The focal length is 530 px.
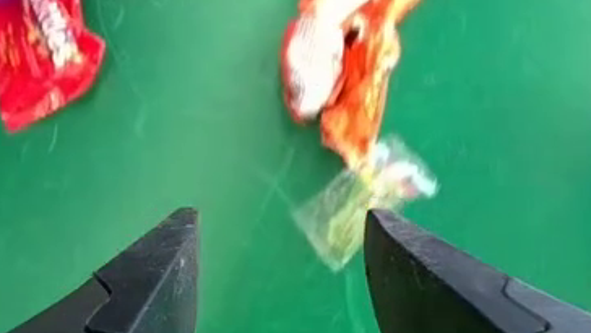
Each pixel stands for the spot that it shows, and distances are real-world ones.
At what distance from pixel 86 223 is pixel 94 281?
207mm

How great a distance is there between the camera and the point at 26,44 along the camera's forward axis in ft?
0.901

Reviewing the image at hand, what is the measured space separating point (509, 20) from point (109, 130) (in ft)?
0.811

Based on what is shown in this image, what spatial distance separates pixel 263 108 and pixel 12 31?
0.486 feet

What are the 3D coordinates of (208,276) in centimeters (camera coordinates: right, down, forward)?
(-4.4, 5.5, 26.3)

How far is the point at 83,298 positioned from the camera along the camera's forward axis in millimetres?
67

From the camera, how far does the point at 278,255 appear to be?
0.271m

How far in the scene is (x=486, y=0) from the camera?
13.14 inches

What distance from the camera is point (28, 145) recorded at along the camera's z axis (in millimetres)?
270

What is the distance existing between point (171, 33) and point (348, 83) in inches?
4.19

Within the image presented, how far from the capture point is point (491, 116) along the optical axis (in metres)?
0.311

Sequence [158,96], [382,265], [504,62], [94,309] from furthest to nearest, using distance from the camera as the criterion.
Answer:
[504,62] > [158,96] > [382,265] > [94,309]

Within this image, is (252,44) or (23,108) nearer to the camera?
(23,108)

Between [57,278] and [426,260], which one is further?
[57,278]

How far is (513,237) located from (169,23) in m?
0.224

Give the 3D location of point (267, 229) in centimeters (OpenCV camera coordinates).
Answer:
(-1.5, 3.3, 27.4)

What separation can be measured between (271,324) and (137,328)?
20.7 cm

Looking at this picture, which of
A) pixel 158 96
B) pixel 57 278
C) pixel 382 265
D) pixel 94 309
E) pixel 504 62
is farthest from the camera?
pixel 504 62

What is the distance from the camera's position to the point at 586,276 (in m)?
0.290

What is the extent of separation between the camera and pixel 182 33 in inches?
11.85

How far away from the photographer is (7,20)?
0.283 meters

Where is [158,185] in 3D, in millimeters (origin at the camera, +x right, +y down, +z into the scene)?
(-73, 10, 273)
